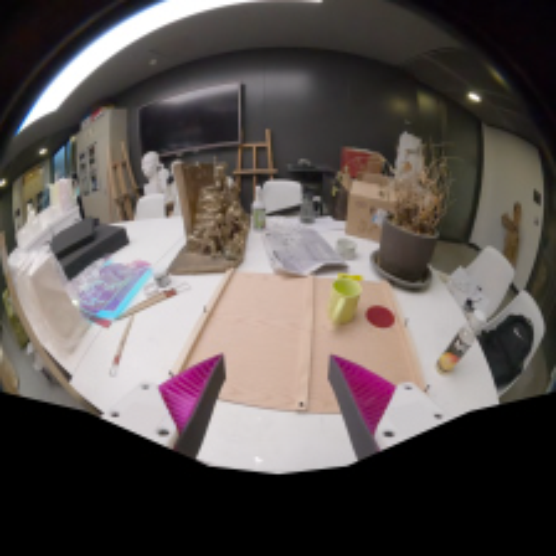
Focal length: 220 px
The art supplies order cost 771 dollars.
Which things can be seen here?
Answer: There is a mug, a red disc, a wooden board, a sculpture, a potted dried plant, a spray can or bottle, papers, brushes, a cardboard box, white chairs, a black bag, easels and a wall screen.
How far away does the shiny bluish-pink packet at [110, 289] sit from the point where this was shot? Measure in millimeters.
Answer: About 598 mm.
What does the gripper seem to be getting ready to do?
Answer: It seems to be about to move the mug on the board, perhaps onto the round disc beside it.
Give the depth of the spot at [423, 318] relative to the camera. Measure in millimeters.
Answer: About 555 mm.
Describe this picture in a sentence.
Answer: A gripper with two pink-lined fingers faces a white table in an art room, with a yellow-green mug and a red disc on a wooden board, surrounded by art supplies and a potted dried plant.
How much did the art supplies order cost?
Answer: 771 dollars
